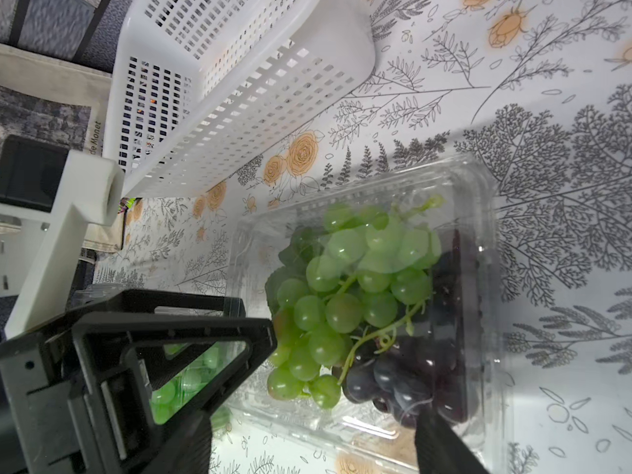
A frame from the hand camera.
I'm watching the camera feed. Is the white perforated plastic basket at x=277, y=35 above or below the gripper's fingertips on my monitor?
In the camera image, the white perforated plastic basket at x=277, y=35 is above the gripper's fingertips.
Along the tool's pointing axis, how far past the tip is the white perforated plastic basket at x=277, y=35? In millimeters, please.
About 144 millimeters.
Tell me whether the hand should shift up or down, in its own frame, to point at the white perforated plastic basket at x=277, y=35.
It's up.
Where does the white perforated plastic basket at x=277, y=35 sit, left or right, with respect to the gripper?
Should be left.
